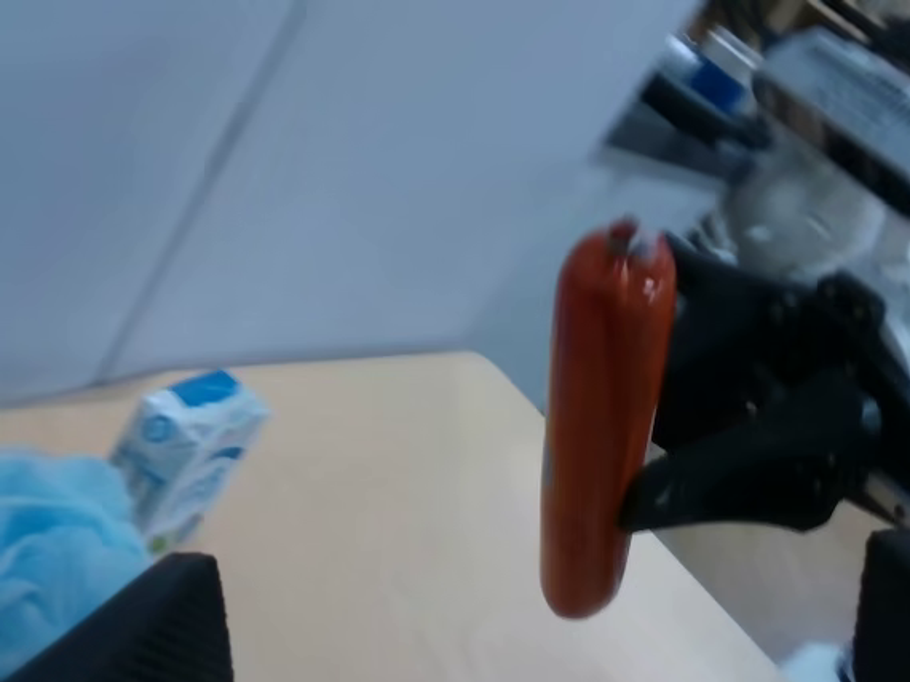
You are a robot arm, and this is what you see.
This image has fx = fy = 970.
### pointing at the slim red shiny-wrapped sausage stick: required horizontal and vertical move
Use cm. Number only. Use signs: + is right and up.
[1.6, 1.6]

### Compute the distance along the gripper's forward axis from the finger tips to the slim red shiny-wrapped sausage stick. Use cm. Number only.
7.9

